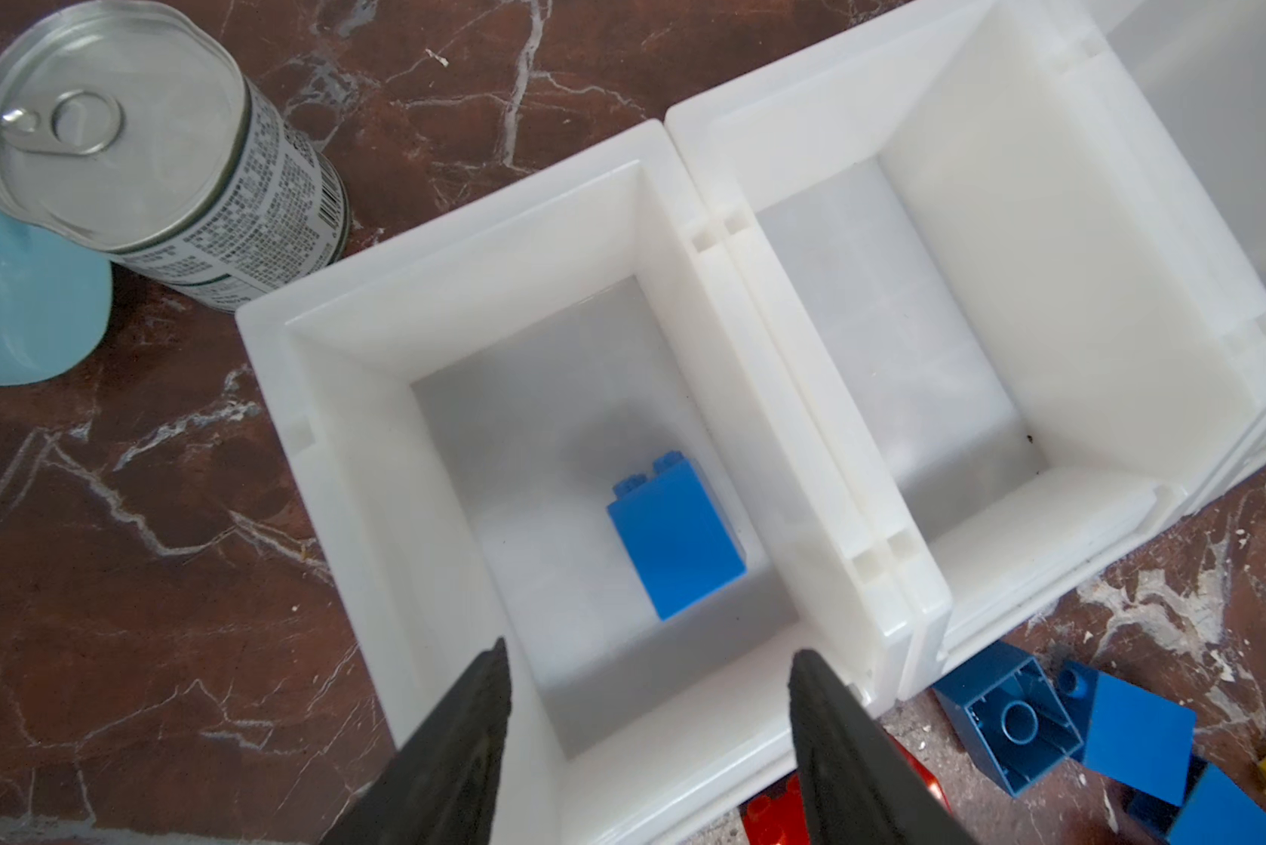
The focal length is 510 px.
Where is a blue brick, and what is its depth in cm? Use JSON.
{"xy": [664, 513], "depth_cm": 16.9}
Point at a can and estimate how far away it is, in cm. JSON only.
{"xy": [136, 151], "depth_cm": 15.4}
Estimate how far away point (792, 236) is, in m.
0.218
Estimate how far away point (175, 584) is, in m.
0.189
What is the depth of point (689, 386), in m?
0.203
